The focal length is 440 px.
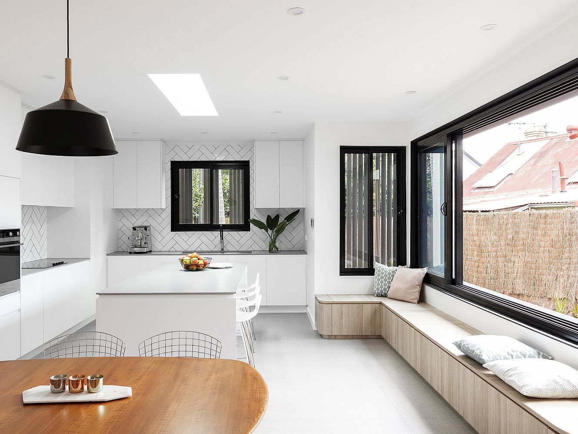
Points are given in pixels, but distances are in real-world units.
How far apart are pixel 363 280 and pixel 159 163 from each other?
335cm

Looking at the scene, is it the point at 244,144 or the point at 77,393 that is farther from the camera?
the point at 244,144

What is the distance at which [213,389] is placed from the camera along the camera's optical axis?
6.01 ft

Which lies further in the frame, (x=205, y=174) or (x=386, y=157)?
(x=205, y=174)

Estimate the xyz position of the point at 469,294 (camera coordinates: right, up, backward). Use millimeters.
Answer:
(1565, -672, -3848)

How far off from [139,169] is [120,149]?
391mm

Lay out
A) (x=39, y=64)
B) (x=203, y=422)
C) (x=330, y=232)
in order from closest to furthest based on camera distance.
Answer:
(x=203, y=422)
(x=39, y=64)
(x=330, y=232)

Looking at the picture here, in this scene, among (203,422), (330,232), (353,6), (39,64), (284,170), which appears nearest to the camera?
(203,422)

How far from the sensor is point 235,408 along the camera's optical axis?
1661 mm

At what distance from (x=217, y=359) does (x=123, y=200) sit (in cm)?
473

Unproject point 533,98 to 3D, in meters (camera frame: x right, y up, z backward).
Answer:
(1.68, 0.81, -3.06)

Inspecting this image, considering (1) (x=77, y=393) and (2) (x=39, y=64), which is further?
(2) (x=39, y=64)

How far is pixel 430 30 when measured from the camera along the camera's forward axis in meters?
2.73

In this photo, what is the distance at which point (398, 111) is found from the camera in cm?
483

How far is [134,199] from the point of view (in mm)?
6383

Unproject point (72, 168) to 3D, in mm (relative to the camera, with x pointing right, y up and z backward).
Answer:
(-2820, 635, -5622)

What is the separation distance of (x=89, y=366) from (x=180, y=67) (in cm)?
221

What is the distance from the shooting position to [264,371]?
4.00 meters

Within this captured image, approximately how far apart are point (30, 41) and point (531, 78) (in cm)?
329

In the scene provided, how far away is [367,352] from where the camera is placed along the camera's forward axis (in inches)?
180

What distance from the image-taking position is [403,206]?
17.5ft

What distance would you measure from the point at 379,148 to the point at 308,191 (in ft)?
3.67

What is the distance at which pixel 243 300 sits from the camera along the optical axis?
4228mm
